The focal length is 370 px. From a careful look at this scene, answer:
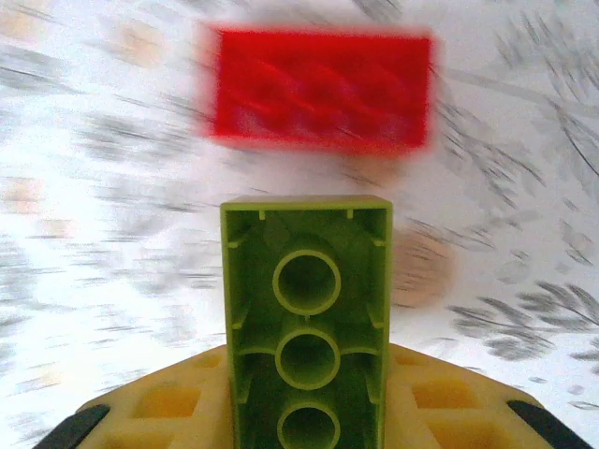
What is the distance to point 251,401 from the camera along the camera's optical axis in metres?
0.08

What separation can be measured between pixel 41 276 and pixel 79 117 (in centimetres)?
6.1

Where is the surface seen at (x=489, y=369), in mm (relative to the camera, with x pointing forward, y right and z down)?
(124, 64, 49)

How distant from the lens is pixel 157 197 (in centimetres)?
13.1

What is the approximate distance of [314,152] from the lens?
0.413 feet

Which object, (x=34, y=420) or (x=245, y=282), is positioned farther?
(x=34, y=420)

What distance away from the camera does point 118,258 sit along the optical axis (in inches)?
5.21

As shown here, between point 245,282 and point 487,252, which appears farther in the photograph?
point 487,252

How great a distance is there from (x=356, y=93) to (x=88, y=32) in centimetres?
10.3

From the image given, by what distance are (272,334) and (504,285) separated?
8.6 cm

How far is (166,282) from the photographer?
0.431ft

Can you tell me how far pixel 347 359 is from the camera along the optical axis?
0.275 ft

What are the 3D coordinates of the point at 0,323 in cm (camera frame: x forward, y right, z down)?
(13.6, -11.4, 3.7)

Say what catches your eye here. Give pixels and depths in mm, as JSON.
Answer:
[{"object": "lime brick", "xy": [306, 310], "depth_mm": 72}]

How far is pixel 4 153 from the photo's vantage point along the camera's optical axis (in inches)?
5.30

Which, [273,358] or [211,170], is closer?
[273,358]

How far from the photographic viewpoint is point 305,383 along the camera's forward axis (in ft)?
0.24

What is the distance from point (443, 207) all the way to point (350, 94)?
0.05 metres
